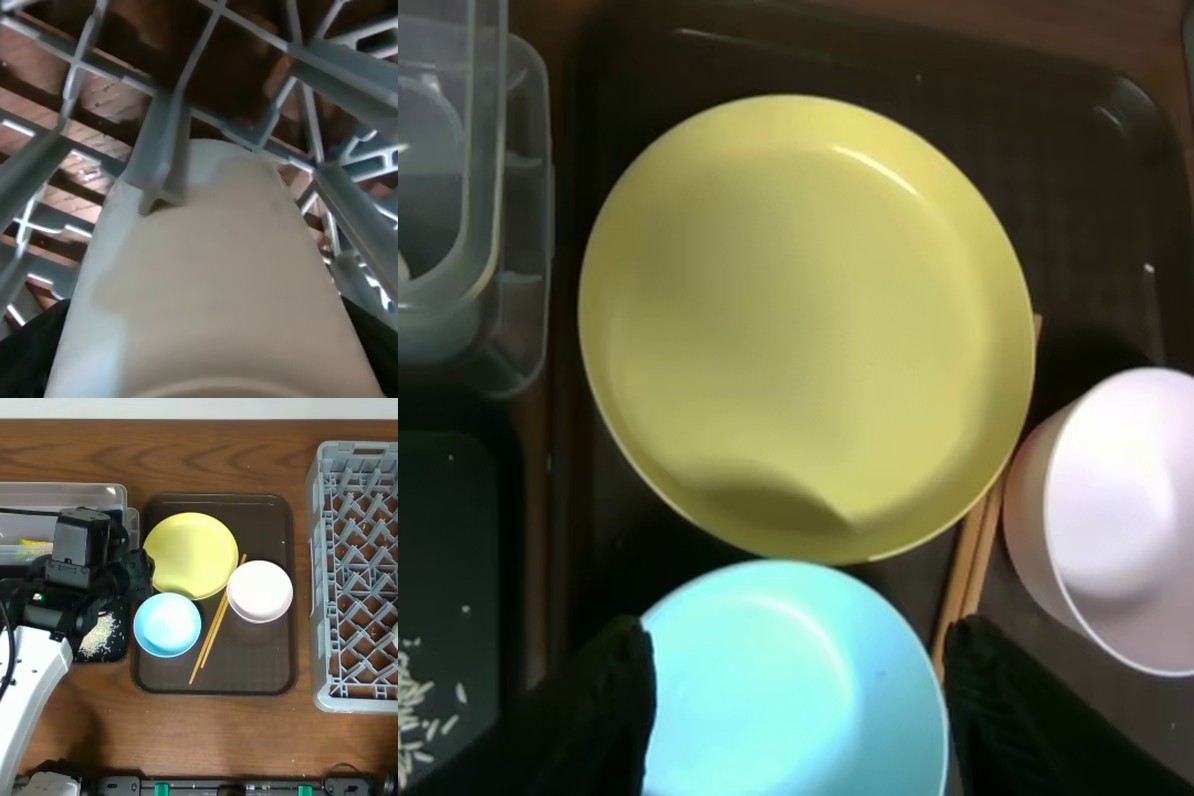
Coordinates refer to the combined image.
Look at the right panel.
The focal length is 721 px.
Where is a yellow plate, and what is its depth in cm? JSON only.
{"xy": [801, 322], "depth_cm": 29.2}
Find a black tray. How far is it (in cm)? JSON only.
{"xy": [445, 509], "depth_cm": 24.1}
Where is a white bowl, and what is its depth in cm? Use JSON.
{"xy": [1152, 521], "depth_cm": 32.6}
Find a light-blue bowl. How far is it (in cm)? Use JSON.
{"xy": [779, 650], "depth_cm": 26.7}
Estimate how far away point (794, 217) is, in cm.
29.8
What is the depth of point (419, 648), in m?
0.232
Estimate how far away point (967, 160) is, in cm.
33.3
